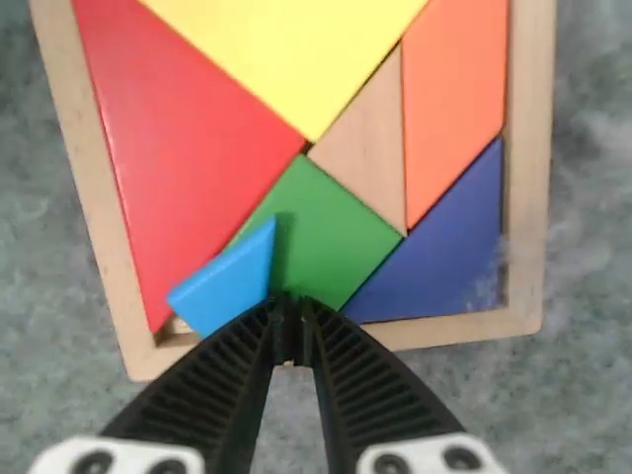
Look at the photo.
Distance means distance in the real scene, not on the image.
Compute the norm of the vector from the point at (580, 454) to the point at (209, 18). A rough figure will do. Use a full sentence.
Measured point to point, the point at (580, 454) and the point at (209, 18) are 7 in apart.
Compute the norm of the vector from the point at (200, 102) to the point at (219, 301). A rough figure will do. Use a full sentence.
Measured point to point, the point at (200, 102) and the point at (219, 301) are 2 in apart.
Compute the norm of the vector from the point at (138, 348) to the point at (301, 370). A rough figure will do. Use a full sentence.
Measured point to point, the point at (138, 348) and the point at (301, 370) are 2 in apart.
Tell me if the point at (580, 454) is farther away than the point at (219, 301). Write 1 for yes and 0 for no.
1
Who's closer to the camera, the point at (209, 18) or the point at (301, 370)? Use a full sentence.
Out of the point at (209, 18) and the point at (301, 370), closest to the camera is the point at (209, 18).
From the camera, how far is the point at (138, 348)? A rough figure will do. Use a full sentence.
From the look of it, the point at (138, 348) is 5 in from the camera.
